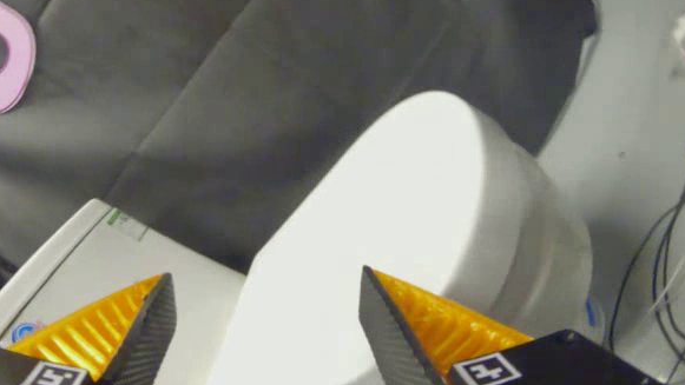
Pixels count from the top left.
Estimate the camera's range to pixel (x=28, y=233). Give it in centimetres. about 65 centimetres
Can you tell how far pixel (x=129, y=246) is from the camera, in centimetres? about 50 centimetres
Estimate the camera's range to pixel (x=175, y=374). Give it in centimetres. about 39 centimetres
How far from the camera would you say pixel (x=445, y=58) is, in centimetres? about 71 centimetres
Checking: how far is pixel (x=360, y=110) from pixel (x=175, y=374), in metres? about 0.60 metres
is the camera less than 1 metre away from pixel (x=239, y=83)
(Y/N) Y
